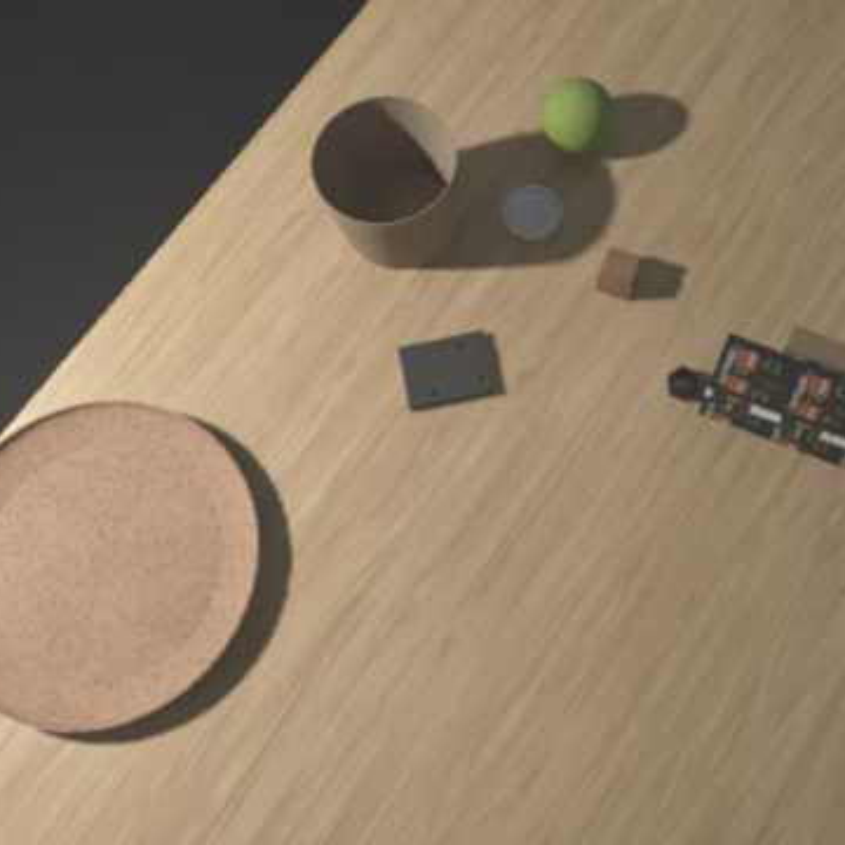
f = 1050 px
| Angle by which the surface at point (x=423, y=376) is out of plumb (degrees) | 90 |
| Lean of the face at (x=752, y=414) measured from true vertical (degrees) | 13 |
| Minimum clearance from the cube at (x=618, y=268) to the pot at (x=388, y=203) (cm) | 13.7 |
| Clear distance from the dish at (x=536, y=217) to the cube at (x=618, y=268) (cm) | 5.5 |
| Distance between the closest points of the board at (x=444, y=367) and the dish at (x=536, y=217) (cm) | 9.7 |
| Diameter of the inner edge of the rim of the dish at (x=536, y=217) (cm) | 4.9 |
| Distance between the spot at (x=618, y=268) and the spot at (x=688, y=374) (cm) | 11.0 |
